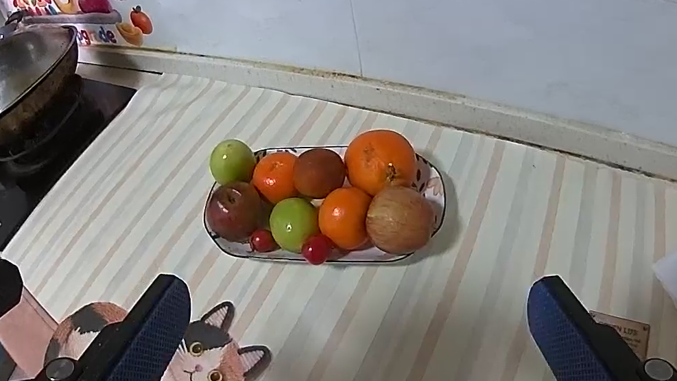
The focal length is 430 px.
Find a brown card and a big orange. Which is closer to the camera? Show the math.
Brown card: at (636, 333), depth ~ 33.2 cm
Big orange: at (381, 159), depth ~ 42.5 cm
Compare the depths: 33.2 < 42.5
Answer: brown card
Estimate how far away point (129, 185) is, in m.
0.560
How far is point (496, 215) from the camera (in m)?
0.454
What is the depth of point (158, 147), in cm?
60.4
